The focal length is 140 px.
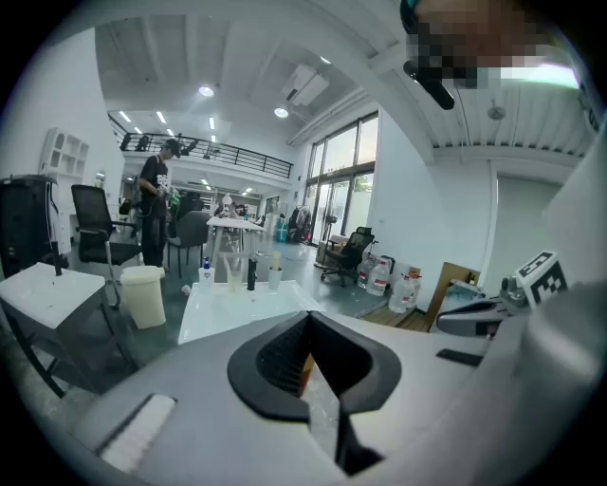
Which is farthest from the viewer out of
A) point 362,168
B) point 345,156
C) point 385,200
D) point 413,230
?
point 345,156

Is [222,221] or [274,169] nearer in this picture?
[222,221]

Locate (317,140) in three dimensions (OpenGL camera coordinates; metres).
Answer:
(0.494, 4.254, -5.289)

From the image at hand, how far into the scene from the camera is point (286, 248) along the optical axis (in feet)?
13.983

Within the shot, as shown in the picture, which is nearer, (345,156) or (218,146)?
(345,156)

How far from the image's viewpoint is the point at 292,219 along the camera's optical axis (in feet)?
17.927

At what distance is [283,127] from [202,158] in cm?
381.7

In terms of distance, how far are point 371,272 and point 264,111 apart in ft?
24.264

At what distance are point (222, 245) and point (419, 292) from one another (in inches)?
167.68

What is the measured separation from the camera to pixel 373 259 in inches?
87.09

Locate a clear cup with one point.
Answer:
(232, 271)

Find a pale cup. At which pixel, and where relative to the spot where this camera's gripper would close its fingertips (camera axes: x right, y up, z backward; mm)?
(274, 276), offset (-177, -140, -653)

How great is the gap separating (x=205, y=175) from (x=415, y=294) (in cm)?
784.3

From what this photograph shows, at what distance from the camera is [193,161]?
4.304 metres

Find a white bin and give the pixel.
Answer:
[144, 294]

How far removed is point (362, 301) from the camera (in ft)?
5.694

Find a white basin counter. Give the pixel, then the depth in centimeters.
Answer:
[243, 309], 56.2 centimeters

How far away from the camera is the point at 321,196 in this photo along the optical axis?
4.963 metres

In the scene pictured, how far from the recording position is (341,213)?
4110 mm

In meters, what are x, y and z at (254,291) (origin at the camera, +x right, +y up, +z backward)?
(-0.271, -0.271, -0.721)

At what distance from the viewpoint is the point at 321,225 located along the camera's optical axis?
4.891 meters
